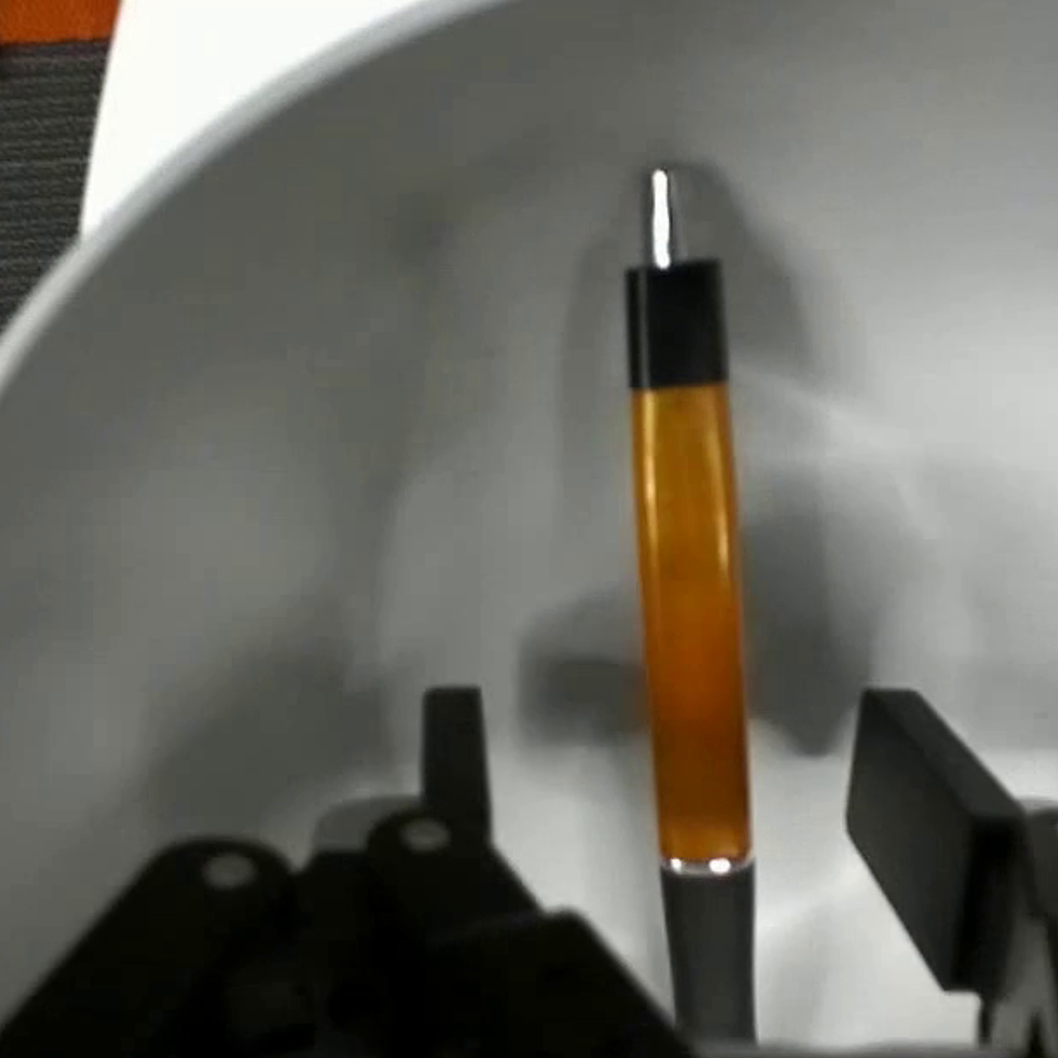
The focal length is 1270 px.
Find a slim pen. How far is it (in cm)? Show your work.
Location: (694, 624)
Endpoints: (641, 609), (740, 604)
Apparent size = sqrt((740 - 641)^2 + (609 - 604)^2) = 99 px
Real size ≈ 1.2 cm
Depth = focal length * real size / apparent size = 1270 * 1.2 / 99 = 15.4 cm
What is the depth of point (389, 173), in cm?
11.9
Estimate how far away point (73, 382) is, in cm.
11.3
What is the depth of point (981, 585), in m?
0.17
